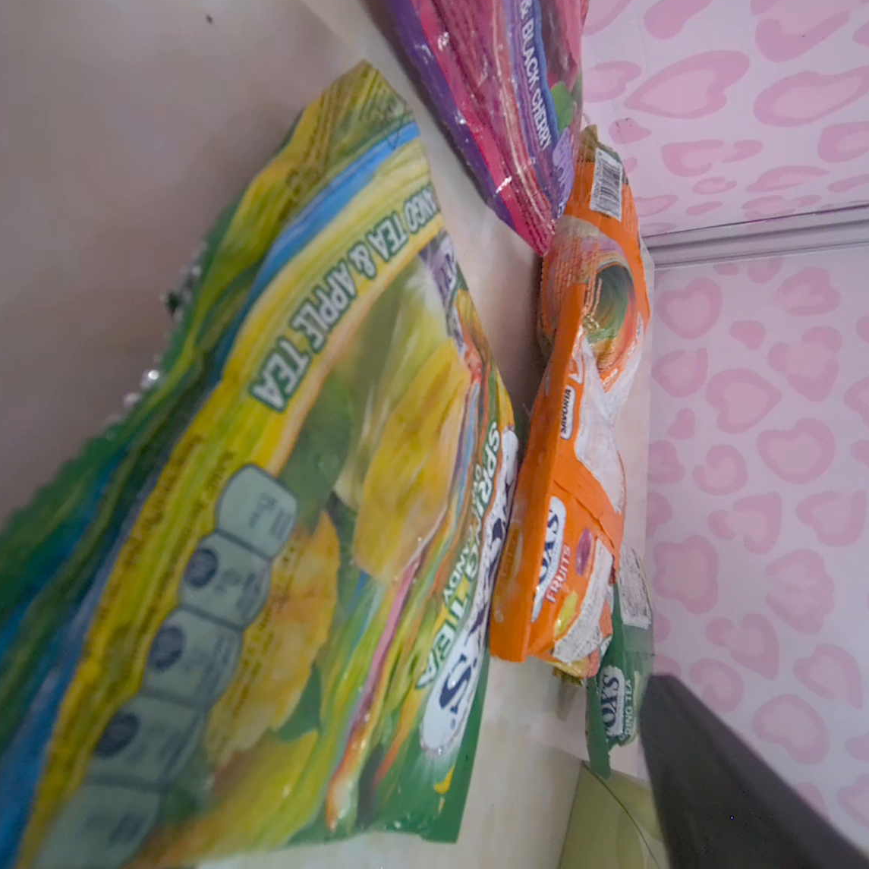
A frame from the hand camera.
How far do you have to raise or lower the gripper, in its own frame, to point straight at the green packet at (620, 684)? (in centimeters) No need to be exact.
17 centimetres down
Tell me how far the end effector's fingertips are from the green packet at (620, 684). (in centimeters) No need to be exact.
24 centimetres
